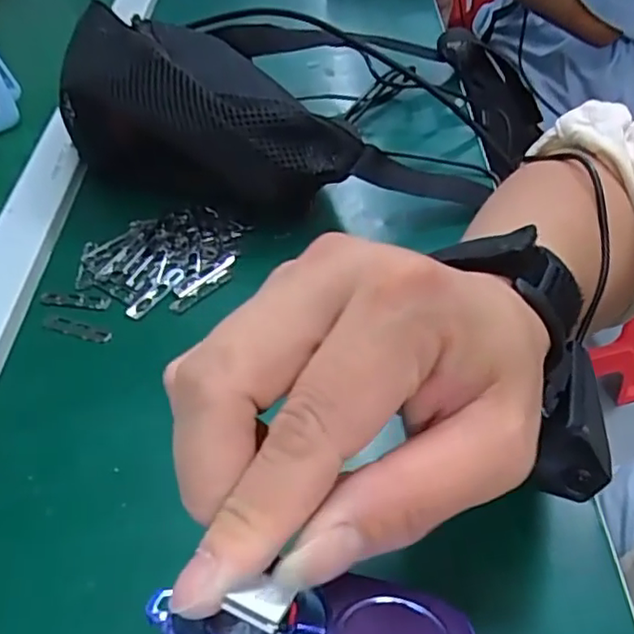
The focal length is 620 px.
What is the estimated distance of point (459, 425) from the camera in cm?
14.5

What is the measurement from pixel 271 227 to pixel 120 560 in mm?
222

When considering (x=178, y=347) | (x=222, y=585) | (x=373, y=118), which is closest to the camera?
(x=222, y=585)

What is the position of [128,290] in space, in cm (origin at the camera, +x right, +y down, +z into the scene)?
(-11.2, -1.5, 38.3)

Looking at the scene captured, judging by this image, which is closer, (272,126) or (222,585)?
(222,585)

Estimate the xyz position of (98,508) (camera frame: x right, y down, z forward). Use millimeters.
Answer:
(-98, 87, 283)

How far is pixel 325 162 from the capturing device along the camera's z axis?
380 mm

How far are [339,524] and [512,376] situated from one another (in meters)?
0.056

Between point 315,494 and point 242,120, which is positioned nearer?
point 315,494

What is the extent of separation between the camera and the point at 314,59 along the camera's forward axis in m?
0.564

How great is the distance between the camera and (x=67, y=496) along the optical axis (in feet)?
0.949

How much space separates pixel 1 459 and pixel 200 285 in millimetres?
140

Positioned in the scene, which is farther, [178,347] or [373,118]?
[373,118]

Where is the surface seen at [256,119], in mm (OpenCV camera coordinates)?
(-34, -113, 370)

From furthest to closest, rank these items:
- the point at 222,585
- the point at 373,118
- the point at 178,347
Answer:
1. the point at 373,118
2. the point at 178,347
3. the point at 222,585

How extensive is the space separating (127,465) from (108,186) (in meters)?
0.248

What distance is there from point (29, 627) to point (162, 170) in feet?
0.984

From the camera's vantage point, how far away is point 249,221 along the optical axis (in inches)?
16.10

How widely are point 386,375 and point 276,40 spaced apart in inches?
17.21

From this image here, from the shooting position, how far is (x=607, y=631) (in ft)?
0.723

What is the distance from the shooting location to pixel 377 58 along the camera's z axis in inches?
18.70

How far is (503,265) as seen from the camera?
0.202 meters

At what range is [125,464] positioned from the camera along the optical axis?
0.298m
